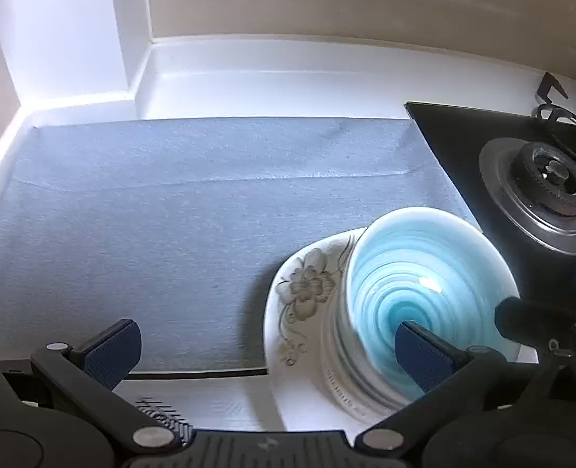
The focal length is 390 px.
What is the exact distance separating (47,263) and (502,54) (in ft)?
2.27

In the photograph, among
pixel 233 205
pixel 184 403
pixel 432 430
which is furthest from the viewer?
pixel 233 205

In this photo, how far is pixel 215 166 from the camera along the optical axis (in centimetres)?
37.9

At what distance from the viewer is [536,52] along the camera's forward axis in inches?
20.50

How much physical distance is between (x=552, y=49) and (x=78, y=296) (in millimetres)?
766

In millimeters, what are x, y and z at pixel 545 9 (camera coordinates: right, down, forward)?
(418, -357, 451)

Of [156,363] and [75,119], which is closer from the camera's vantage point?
[156,363]

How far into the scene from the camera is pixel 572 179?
388 millimetres

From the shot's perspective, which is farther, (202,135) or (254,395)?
(202,135)

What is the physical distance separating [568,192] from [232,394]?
0.43m

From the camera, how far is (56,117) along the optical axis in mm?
390

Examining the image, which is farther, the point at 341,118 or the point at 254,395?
the point at 341,118

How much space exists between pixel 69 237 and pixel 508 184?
0.47 metres

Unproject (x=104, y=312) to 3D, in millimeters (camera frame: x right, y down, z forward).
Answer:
(-141, 61, 276)

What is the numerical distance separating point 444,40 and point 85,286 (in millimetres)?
575

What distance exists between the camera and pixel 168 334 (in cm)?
27.2

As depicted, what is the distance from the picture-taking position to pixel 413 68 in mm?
530

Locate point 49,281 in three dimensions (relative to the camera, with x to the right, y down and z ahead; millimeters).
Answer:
(-201, 40, 287)

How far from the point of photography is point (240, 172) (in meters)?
0.38

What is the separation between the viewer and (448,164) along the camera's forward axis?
0.41m

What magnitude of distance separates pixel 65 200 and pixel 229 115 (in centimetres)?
20.9

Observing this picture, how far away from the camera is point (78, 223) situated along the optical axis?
32.4cm

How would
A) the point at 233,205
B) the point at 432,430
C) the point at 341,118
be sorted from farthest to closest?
the point at 341,118 > the point at 233,205 > the point at 432,430
